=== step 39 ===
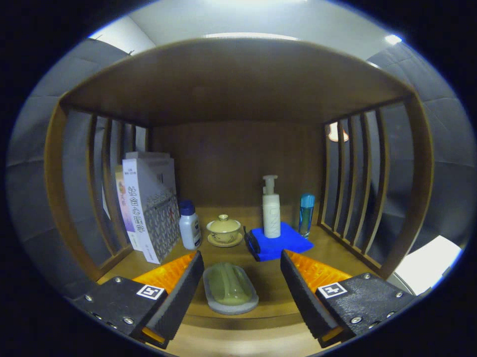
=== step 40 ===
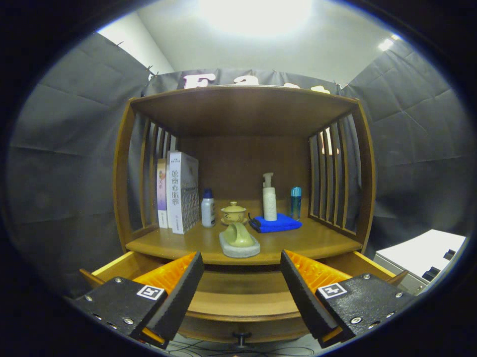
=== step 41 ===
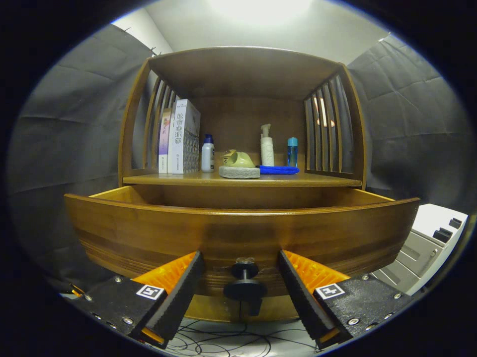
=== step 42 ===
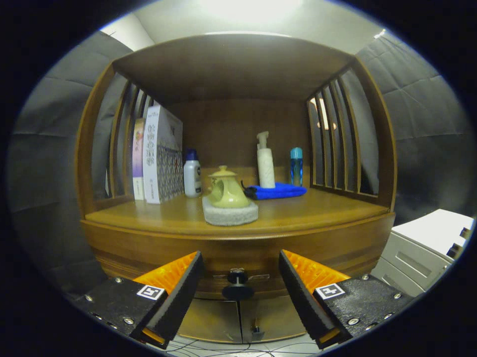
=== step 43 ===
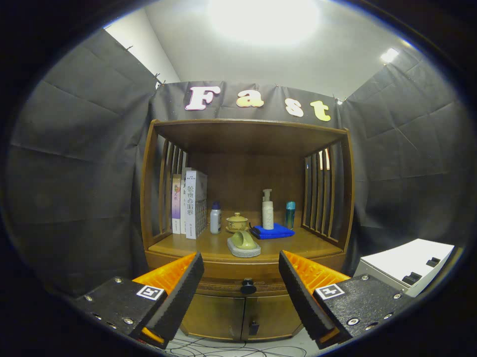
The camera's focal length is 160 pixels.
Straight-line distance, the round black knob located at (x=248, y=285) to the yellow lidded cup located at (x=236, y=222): 0.301 m.
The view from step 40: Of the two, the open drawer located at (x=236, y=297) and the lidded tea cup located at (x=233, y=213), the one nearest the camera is the open drawer.
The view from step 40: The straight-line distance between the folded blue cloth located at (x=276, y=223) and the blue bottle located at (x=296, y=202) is 0.117 m.
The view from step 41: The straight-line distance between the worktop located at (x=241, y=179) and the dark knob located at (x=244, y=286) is 0.214 m.
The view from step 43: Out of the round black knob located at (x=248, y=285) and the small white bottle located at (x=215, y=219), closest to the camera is the round black knob.
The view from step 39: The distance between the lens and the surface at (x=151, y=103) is 0.249 m.
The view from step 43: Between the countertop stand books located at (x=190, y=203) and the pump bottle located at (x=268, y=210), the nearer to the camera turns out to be the countertop stand books.
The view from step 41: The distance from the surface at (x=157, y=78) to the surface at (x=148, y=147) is 0.274 m.
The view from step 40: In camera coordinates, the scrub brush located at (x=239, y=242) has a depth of 0.283 m.
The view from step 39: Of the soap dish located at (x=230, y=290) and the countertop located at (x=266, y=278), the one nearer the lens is the soap dish.
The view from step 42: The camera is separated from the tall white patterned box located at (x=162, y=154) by 0.336 m.
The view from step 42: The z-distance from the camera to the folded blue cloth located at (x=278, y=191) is 0.366 m.
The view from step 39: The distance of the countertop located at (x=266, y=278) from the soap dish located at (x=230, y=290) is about 0.107 m.
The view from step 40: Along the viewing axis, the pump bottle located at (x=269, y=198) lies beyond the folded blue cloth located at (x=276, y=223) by 0.068 m.
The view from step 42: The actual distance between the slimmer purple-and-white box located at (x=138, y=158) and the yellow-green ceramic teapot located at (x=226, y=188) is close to 0.273 m.
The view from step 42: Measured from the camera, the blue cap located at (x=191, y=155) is 0.390 m away.
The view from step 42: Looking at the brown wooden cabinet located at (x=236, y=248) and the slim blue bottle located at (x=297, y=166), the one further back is the slim blue bottle.
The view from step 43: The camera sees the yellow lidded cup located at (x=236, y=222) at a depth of 0.566 m.
